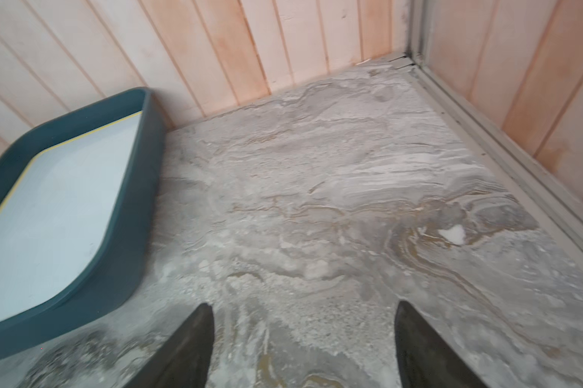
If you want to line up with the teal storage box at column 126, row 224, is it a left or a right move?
Left
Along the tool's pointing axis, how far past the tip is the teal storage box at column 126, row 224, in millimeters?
~154 mm
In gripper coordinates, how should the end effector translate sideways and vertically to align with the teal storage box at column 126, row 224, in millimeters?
191 mm left / 78 mm down
